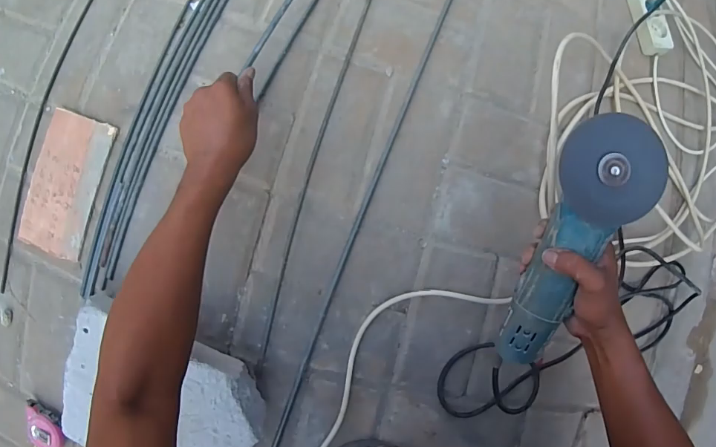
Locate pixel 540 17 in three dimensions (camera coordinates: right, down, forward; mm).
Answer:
(302, -343, 669)

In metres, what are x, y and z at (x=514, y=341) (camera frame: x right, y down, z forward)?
(0.159, 0.128, 0.449)

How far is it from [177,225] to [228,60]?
31.5 centimetres

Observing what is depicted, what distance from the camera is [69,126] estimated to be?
564mm

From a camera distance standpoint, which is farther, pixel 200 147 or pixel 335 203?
pixel 335 203

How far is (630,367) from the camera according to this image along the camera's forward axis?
0.389m

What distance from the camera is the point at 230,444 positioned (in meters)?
0.499

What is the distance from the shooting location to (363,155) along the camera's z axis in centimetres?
61.7

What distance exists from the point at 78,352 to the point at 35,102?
374 mm

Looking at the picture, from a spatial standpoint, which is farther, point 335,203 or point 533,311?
point 335,203

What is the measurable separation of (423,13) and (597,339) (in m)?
0.522

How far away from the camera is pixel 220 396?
1.651 ft

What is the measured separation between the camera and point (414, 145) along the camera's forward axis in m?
0.626

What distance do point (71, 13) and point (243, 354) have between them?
0.582 m

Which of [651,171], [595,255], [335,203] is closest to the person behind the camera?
[651,171]

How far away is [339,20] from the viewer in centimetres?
62.9

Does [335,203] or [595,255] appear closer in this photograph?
[595,255]

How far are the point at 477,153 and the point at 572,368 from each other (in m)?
0.370

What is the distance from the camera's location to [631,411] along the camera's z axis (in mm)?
375

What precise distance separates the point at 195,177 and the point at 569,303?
381 mm

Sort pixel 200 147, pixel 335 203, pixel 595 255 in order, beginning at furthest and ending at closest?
pixel 335 203
pixel 200 147
pixel 595 255

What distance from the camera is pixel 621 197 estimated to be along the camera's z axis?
35.1cm

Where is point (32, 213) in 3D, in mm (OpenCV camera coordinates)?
(-484, 9, 549)
